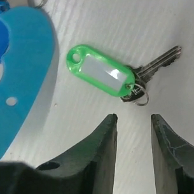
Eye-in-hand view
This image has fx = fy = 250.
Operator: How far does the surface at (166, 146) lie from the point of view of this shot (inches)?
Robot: roughly 3.6 in
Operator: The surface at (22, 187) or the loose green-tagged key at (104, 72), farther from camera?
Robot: the loose green-tagged key at (104, 72)
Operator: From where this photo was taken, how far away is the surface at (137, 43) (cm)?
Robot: roughly 15.8 cm
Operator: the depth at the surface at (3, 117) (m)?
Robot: roughly 0.165 m
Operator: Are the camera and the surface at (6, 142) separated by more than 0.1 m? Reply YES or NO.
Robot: YES
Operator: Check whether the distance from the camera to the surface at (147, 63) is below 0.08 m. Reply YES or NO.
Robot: NO
